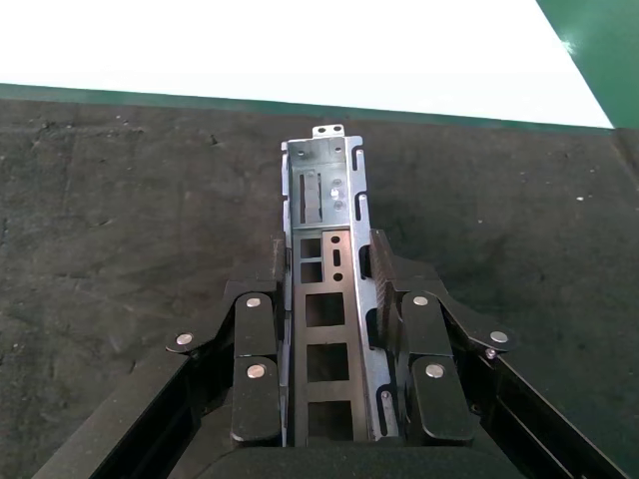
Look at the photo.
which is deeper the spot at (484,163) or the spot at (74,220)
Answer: spot at (484,163)
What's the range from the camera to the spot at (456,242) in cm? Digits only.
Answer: 24.1
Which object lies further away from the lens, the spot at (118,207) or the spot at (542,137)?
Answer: spot at (542,137)
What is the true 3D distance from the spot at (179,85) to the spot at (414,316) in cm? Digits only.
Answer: 22.7
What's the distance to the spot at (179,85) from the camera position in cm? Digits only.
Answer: 27.1
